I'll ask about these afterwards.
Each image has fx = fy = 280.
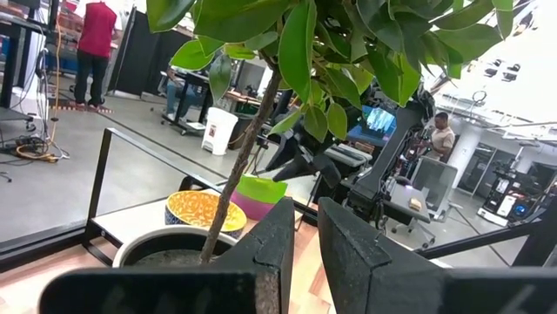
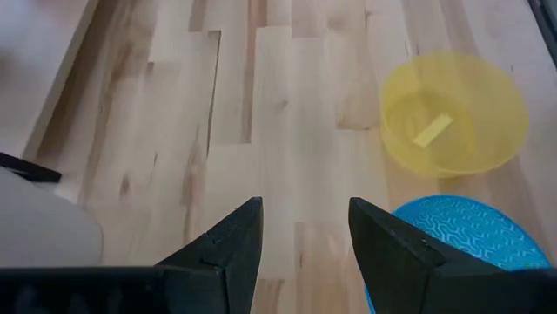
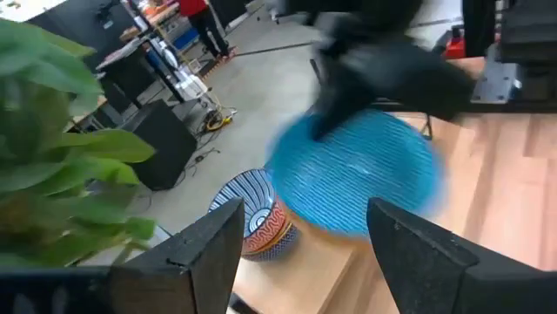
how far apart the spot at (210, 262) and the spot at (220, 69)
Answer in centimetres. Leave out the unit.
502.3
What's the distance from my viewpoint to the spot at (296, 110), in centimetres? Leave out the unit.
275.6
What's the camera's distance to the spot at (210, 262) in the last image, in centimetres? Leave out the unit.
6.8
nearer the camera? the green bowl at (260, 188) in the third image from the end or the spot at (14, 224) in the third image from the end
green bowl at (260, 188) in the third image from the end
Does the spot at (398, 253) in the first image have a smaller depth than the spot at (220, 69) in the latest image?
yes
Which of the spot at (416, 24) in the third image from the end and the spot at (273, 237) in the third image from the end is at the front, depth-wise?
spot at (273, 237) in the third image from the end
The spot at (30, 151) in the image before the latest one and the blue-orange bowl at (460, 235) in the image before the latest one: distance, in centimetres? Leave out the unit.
37.6
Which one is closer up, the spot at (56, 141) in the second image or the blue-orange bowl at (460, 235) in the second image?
blue-orange bowl at (460, 235) in the second image
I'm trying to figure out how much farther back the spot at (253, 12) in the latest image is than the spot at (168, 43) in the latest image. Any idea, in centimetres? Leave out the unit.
233.2
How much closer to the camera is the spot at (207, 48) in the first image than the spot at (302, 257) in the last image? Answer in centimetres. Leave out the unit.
26.7
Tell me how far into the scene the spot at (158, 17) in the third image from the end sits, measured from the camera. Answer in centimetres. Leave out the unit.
14.4
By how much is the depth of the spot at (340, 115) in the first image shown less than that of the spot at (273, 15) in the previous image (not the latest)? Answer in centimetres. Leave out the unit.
10.2
